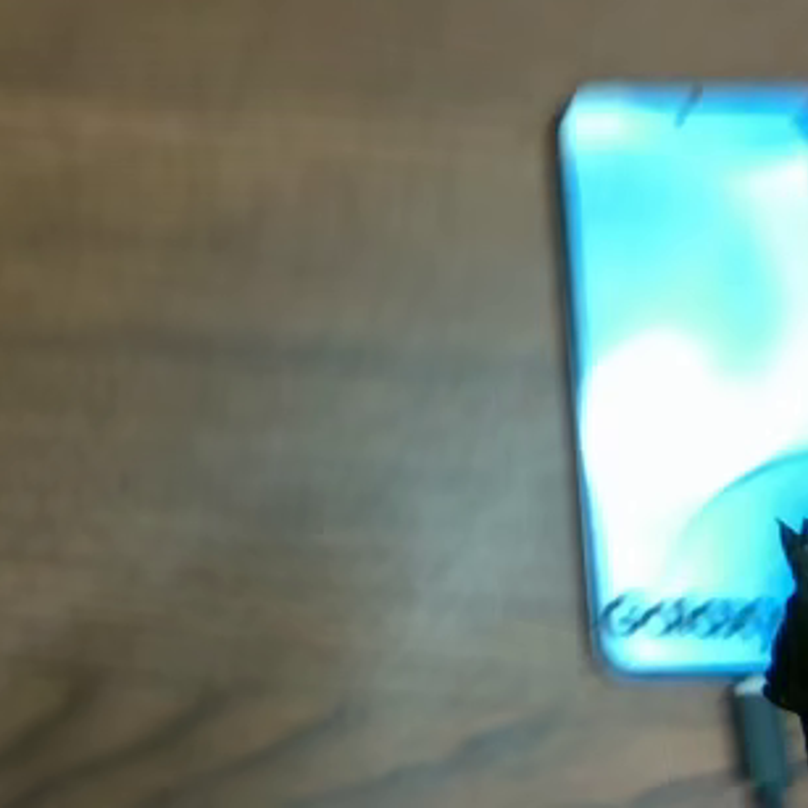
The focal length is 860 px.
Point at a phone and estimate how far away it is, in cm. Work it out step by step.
Position in the image: (730, 430)
Endpoints: (700, 85), (755, 672)
Span in pixels = sqrt((755 - 700)^2 + (672 - 85)^2) = 590 px
True span ≈ 16.5 cm
Distance = focal length * true span / span in pixels = 860 * 16.5 / 590 = 24.1 cm
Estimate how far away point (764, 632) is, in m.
0.21
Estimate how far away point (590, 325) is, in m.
0.23
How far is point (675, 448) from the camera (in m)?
0.22
